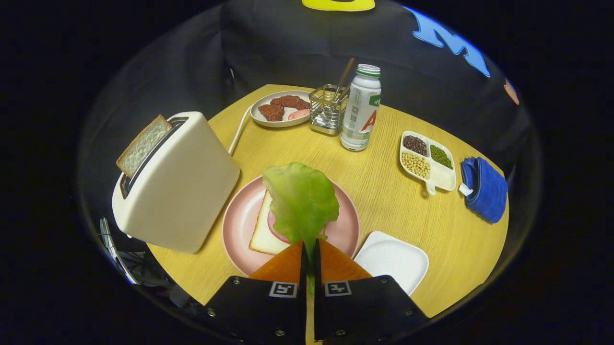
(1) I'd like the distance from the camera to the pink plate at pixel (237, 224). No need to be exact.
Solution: Roughly 0.21 m
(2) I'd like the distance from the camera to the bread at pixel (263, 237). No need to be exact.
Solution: Roughly 0.20 m
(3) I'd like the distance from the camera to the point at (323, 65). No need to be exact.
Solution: Roughly 0.44 m
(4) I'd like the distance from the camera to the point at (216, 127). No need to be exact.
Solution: Roughly 0.40 m
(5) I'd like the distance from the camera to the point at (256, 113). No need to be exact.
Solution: Roughly 0.39 m
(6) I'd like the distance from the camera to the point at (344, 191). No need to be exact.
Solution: Roughly 0.22 m
